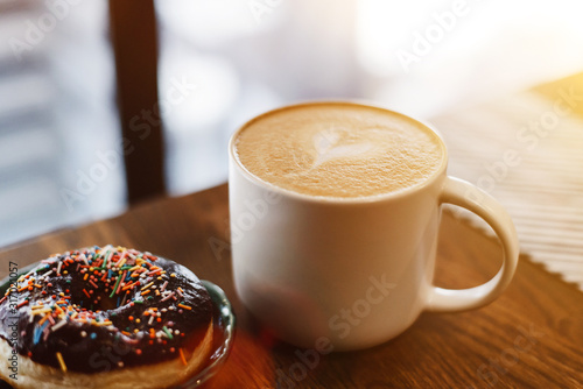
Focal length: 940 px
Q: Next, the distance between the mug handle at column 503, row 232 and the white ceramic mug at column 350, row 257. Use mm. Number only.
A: 66
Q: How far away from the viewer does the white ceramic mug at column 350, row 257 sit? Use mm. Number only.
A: 384
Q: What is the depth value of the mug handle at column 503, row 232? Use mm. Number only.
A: 393
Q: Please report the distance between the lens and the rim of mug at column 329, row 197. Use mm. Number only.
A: 377
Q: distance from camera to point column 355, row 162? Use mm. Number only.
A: 407
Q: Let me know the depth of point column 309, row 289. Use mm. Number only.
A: 393
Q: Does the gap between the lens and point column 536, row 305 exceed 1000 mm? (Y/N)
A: N.
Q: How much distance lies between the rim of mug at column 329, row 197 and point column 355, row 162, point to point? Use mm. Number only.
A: 36
